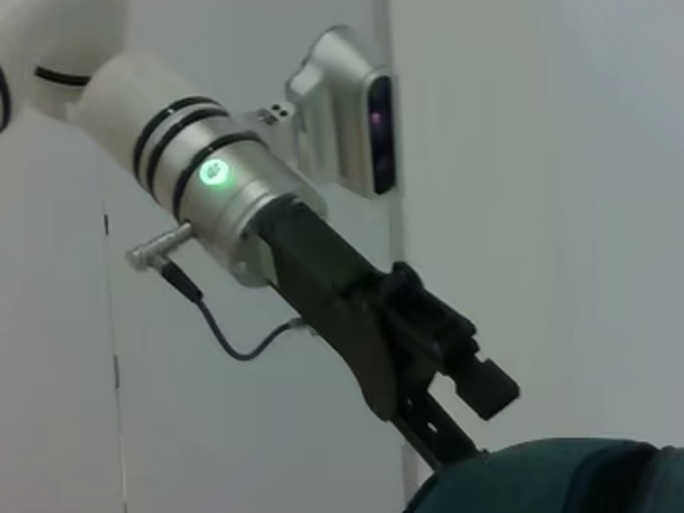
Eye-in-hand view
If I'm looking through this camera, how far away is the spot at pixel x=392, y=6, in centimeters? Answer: 141.4 cm
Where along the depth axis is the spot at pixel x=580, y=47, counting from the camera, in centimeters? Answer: 96.6 cm
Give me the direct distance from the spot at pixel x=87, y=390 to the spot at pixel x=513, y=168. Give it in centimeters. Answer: 64.5 cm
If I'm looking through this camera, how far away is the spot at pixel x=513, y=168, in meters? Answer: 1.105 m
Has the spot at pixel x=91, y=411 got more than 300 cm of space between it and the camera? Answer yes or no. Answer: no
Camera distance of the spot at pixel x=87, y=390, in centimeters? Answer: 146.0 cm
